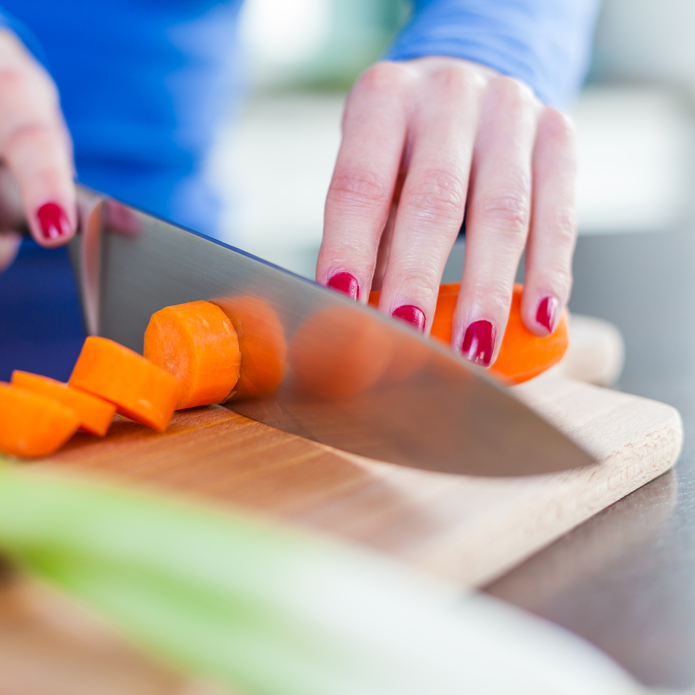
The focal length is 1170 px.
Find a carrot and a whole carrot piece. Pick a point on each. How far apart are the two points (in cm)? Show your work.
Carrot: at (514, 341), depth ~ 42.7 cm
Whole carrot piece: at (195, 351), depth ~ 40.3 cm
Gap across the image ~ 11.7 cm
Depth gap = 42.7 - 40.3 = 2.4 cm
Total distance = sqrt(gap across the image**2 + depth gap**2) = sqrt(11.7**2 + 2.4**2) = 11.9 cm
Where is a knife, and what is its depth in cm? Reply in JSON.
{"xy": [312, 317], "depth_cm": 37.8}
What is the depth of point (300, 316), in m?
0.382
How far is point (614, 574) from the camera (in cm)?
33.5
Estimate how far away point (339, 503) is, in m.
0.350
